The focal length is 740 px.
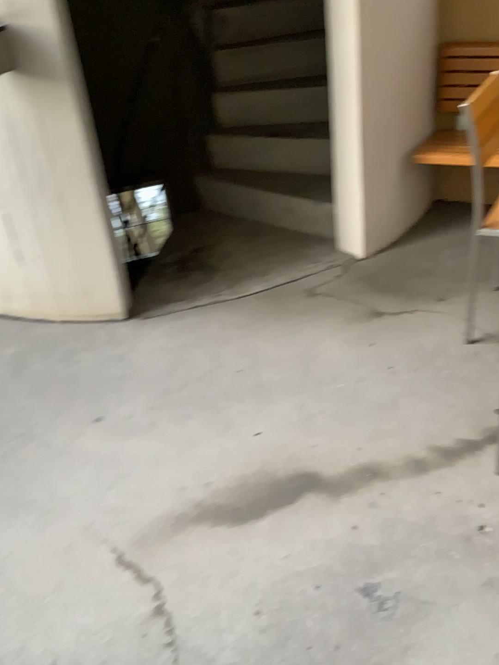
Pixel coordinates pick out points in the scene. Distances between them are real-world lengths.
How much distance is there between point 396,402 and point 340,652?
954 mm

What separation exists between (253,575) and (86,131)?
1703 millimetres

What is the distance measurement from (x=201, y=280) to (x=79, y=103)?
3.19ft

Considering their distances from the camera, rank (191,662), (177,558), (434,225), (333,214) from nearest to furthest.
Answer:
(191,662) < (177,558) < (333,214) < (434,225)

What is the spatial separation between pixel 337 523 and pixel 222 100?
106 inches

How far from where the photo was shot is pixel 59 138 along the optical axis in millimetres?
2676

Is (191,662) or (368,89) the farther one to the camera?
(368,89)

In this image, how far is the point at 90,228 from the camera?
2.86 meters

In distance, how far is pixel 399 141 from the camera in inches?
132

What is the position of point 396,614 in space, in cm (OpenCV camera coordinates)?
(34, 65, 171)

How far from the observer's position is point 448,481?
2078 mm

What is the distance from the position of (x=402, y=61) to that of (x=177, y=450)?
2.02 metres

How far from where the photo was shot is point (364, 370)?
2.59 metres

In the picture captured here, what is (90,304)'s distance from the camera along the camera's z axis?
3018 mm

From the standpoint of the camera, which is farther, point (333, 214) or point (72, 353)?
point (333, 214)

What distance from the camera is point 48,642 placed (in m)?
1.76

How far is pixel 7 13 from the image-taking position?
2475 mm

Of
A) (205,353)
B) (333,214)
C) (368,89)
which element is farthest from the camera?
(333,214)

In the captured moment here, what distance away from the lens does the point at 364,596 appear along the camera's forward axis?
1.76m

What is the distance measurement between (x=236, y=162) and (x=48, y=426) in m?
2.03

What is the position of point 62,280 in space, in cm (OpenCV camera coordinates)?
(-74, -21, 297)

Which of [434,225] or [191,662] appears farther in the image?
[434,225]

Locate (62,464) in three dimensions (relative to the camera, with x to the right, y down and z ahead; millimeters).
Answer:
(-573, 406, 2308)
